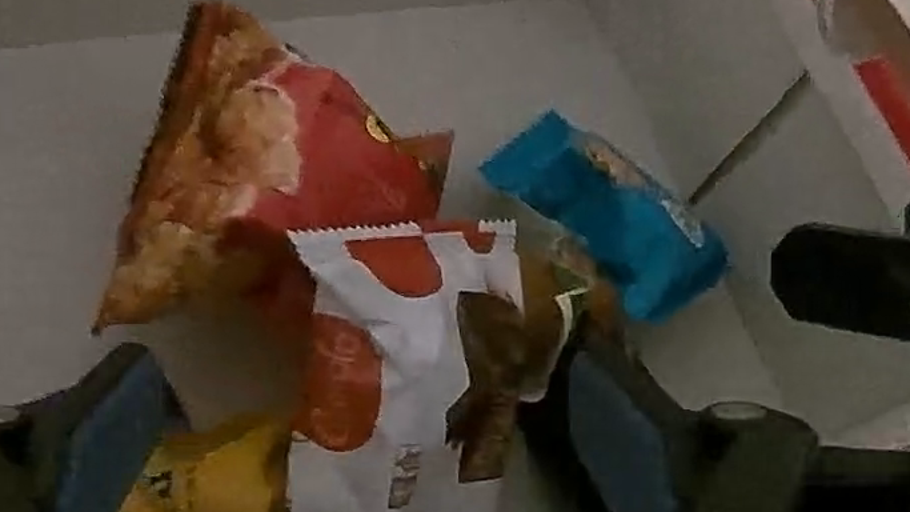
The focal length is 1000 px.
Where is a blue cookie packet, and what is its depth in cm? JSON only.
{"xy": [612, 211], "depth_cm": 29.4}
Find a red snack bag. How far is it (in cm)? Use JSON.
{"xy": [272, 171], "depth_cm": 23.5}
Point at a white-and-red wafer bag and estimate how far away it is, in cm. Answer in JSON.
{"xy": [392, 398], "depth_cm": 20.9}
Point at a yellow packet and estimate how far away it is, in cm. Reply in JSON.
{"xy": [205, 504], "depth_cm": 21.9}
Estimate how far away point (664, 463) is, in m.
0.101
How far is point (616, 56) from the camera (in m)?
0.381
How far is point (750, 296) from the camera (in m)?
0.320
